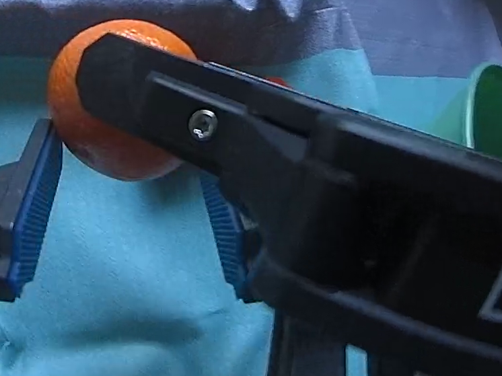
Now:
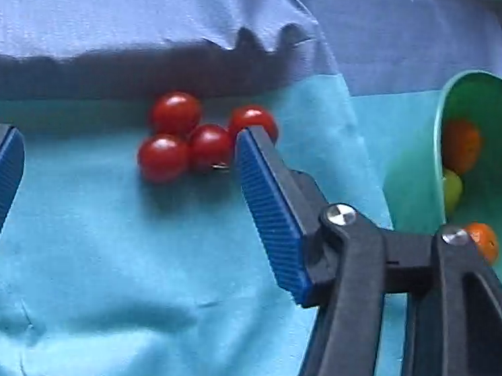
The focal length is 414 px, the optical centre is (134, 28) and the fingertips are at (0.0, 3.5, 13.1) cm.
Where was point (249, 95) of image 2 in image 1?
[264, 64]
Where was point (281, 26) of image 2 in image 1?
out of view
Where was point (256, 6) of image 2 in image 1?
out of view
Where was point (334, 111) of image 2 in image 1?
[356, 90]
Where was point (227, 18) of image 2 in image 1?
out of view
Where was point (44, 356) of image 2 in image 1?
out of view
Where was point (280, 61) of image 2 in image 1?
[300, 29]
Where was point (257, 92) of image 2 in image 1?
[272, 62]
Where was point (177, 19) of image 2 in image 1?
out of view
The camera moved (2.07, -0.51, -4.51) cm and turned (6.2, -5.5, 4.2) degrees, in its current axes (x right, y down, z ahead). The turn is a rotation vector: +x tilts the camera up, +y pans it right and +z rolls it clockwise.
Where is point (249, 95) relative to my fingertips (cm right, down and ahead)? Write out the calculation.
Same point in image 1: (264, 64)
Lens distortion: small
With the camera's turn undone = (264, 64) rotated by (-6.2, 5.5, -4.2) degrees = (316, 100)
Shift in x = 316 - 249 = 67 px
Pixels from centre = 316 - 134 = 182 px
Depth = (focal length · move right - pixels from centre · move ahead) / shift = (414 · 2.07 - 182 · (-4.51)) / 67 = (856.98 - (-820.82)) / 67 = 1677.8 / 67 = 25.0 cm
Right of the camera ≈ 7.3 cm
Down from the camera ≈ 4.2 cm
From the fingertips = (right, down, depth) - fingertips = (7.3, 4.2, 25.0) - (0.0, 3.5, 13.1) = (7.3, 0.7, 11.9) cm
Between the fingers? no
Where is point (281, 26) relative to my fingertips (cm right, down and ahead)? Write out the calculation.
Same point in image 1: out of view, so can't triangulate
Depth by eye ≈ 26.2 cm
Right of the camera ≈ 9.7 cm
Down from the camera ≈ -0.2 cm
From the fingertips = (right, down, depth) - fingertips = (9.7, -0.2, 26.2) - (0.0, 3.5, 13.1) = (9.7, -3.7, 13.1) cm
Between the fingers? no
